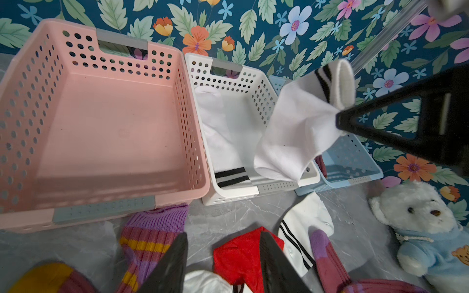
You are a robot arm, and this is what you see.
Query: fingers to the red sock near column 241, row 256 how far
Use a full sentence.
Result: The red sock near column 241, row 256 sits 6.9 inches from the gripper's fingertips.
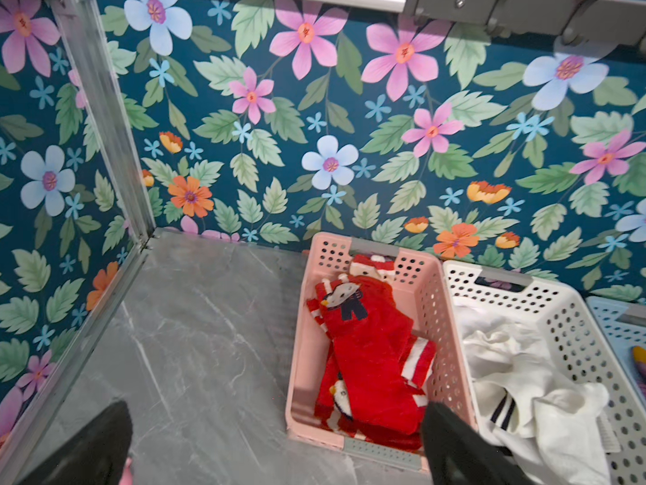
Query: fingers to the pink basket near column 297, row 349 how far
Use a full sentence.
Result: The pink basket near column 297, row 349 sits 12.0 inches from the gripper's fingertips.
